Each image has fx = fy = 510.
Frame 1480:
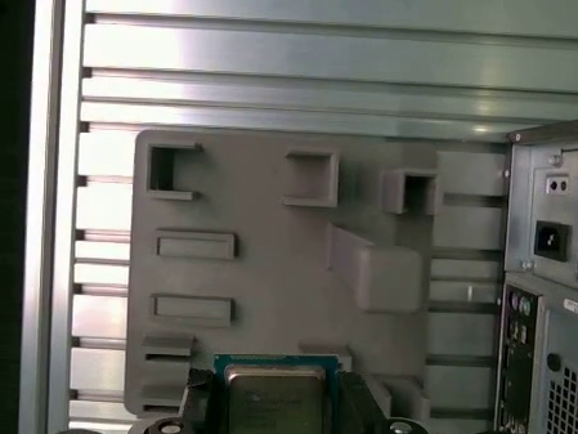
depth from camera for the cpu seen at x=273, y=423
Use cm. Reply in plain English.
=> About 15.9 cm.
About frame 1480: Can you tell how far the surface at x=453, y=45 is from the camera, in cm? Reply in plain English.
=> That's 37.7 cm.
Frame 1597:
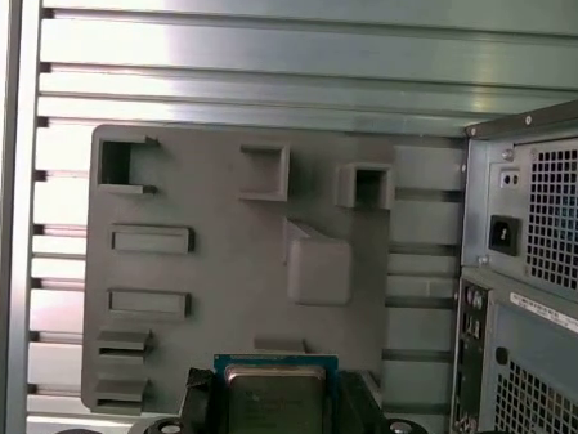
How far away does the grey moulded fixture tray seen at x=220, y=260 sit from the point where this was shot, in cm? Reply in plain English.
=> Close to 36.7 cm.
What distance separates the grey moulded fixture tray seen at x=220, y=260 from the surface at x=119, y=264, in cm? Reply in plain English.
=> That's roughly 7.3 cm.
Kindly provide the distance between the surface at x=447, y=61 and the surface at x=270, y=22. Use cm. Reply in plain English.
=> I get 13.2 cm.
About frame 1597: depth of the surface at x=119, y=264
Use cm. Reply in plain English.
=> 36.0 cm or so.
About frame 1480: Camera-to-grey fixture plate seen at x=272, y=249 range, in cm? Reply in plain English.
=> Close to 36.9 cm.
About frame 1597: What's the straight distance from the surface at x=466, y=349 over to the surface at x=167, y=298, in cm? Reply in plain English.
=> roughly 21.0 cm
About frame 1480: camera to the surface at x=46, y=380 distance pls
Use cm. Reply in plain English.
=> About 37.5 cm from the camera.
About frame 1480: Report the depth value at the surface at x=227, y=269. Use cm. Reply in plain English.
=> It's roughly 36.7 cm from the lens.
